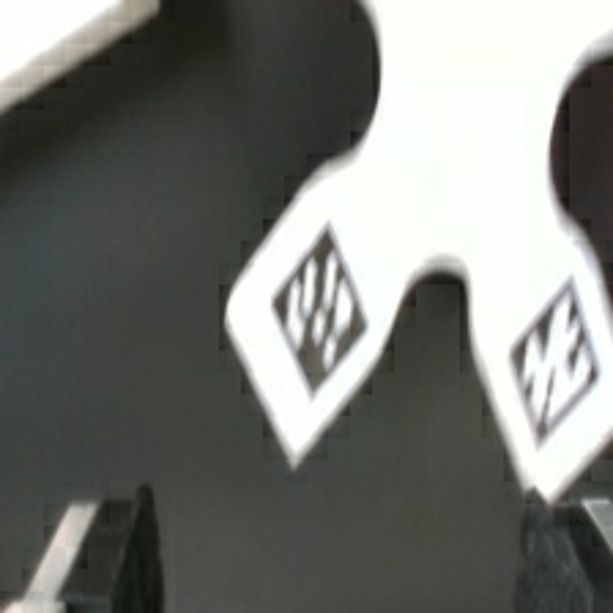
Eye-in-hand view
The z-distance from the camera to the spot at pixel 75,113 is six inches.
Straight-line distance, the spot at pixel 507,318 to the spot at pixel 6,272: six inches.
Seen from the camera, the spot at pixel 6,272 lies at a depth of six inches.
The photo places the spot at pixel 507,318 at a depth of five inches.
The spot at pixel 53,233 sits six inches from the camera.
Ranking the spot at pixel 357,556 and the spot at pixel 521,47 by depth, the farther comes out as the spot at pixel 357,556.
